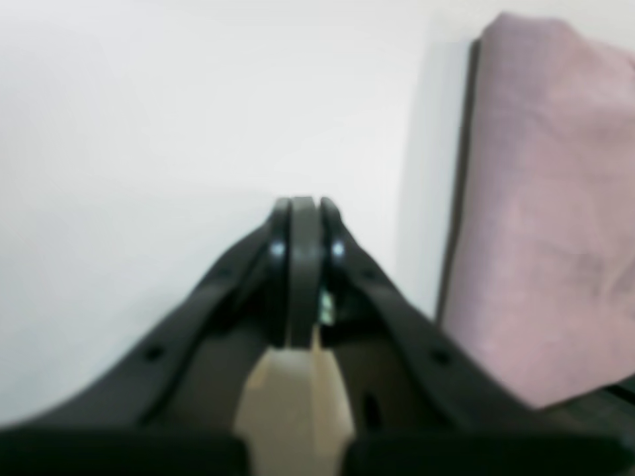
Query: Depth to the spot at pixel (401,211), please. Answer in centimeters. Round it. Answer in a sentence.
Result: The distance between the camera and the spot at pixel (401,211) comes out to 14 cm.
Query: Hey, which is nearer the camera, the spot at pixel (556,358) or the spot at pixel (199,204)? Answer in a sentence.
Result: Between the spot at pixel (556,358) and the spot at pixel (199,204), the lens is nearest to the spot at pixel (199,204).
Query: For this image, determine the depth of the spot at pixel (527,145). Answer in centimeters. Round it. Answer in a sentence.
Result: The spot at pixel (527,145) has a depth from the camera of 14 cm.
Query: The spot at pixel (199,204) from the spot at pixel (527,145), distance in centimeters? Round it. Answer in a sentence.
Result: Measured point to point, the spot at pixel (199,204) and the spot at pixel (527,145) are 12 cm apart.
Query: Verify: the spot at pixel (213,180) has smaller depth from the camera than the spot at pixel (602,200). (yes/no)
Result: yes
